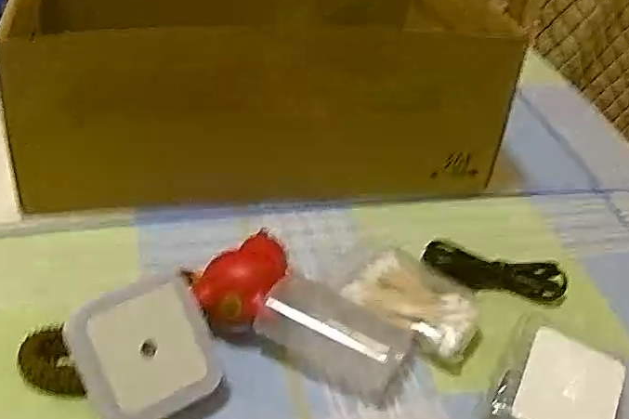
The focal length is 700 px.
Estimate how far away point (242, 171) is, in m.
0.45
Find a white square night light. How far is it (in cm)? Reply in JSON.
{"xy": [145, 359], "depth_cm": 31.9}
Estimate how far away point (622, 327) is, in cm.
41.1
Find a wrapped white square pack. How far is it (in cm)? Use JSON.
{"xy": [563, 405], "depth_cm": 31.9}
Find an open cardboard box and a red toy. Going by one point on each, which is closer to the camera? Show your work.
Open cardboard box: pixel (256, 122), depth ~ 42.0 cm
Red toy: pixel (244, 277), depth ~ 36.2 cm
Depths: 36.2 < 42.0
Closer to the camera: red toy
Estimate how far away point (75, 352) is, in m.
0.30
